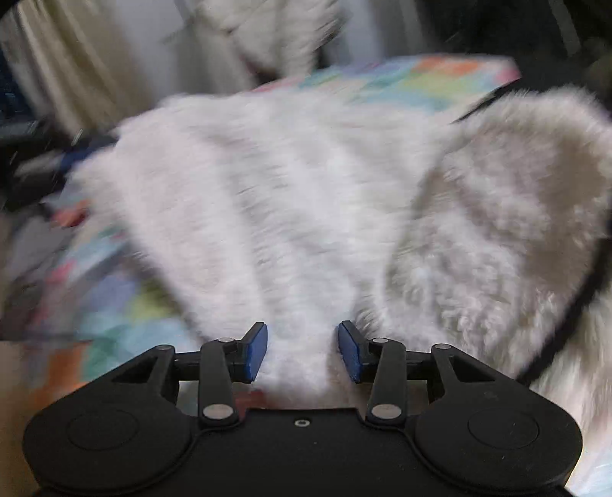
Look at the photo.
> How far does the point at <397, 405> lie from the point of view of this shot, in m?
0.060 m.
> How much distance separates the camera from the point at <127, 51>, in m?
1.021 m.
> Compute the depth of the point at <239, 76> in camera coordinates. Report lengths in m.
0.830 m.
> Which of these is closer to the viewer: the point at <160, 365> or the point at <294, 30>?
The point at <160, 365>.
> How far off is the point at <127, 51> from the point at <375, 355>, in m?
1.800 m.
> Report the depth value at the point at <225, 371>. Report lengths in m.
0.075 m.
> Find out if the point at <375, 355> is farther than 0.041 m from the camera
Yes.
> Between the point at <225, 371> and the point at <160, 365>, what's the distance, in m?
0.021 m.
